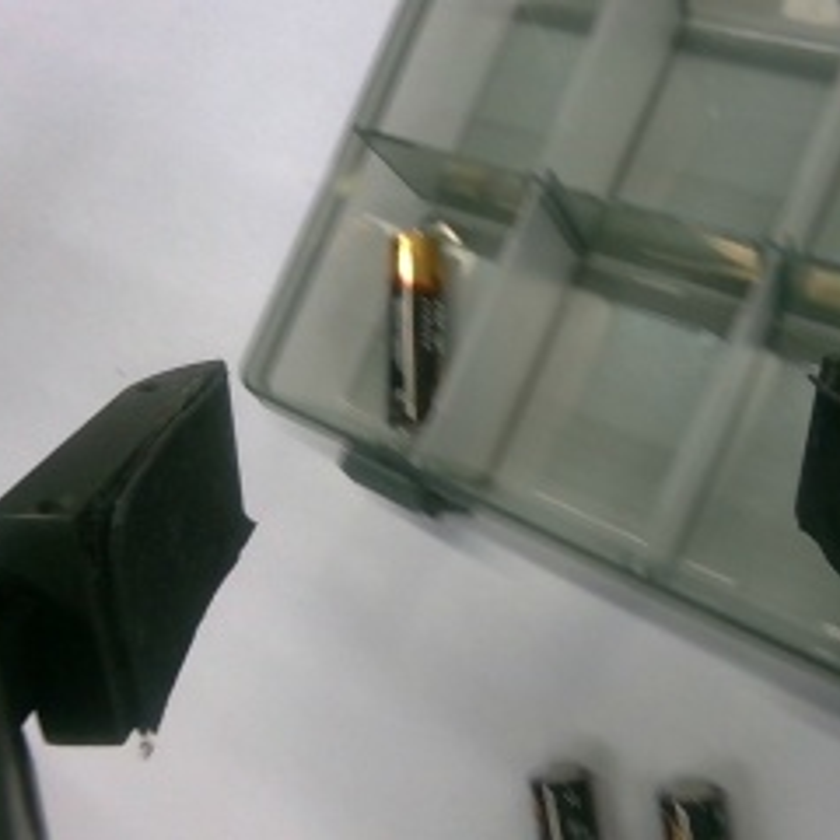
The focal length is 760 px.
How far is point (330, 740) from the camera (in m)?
0.20
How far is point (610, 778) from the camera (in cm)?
17.0
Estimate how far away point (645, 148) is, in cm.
18.9
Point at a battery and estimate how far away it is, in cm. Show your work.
Location: (694, 799)
Opposite edges: (659, 808), (726, 808)
Apparent size = 726 - 659 = 67 px
Real size ≈ 1.3 cm
Distance from the camera = focal length × real size / apparent size = 760 × 1.3 / 67 = 14.7 cm
